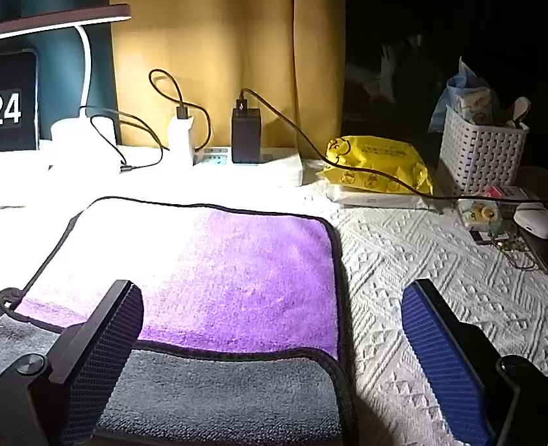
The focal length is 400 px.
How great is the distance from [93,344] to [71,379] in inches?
0.49

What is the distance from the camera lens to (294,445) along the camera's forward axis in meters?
0.22

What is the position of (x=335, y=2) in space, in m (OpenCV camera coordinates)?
(0.078, -0.272, 0.442)

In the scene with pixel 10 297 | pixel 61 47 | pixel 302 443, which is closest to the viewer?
pixel 302 443

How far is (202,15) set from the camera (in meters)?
0.46

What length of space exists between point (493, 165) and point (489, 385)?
48.3 cm

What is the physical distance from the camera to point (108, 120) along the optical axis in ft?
1.69

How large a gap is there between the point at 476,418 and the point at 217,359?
249 millimetres

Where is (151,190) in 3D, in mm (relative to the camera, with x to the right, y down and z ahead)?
(-158, -40, 501)

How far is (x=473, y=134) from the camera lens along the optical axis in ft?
1.48

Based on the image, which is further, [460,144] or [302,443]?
[460,144]

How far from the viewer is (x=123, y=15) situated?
30.8 centimetres

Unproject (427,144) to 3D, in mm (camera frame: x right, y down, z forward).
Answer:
(240, -118, 584)

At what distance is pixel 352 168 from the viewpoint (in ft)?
1.50

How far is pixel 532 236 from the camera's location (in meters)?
0.42

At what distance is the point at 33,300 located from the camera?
0.32m

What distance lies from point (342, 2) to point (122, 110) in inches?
13.99

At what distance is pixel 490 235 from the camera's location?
0.43 metres

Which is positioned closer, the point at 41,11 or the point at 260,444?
the point at 260,444

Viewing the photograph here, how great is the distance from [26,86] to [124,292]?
554 millimetres

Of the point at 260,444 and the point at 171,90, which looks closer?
the point at 260,444

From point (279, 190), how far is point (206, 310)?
0.23m

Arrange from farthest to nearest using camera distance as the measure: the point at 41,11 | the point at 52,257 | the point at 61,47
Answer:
1. the point at 61,47
2. the point at 41,11
3. the point at 52,257
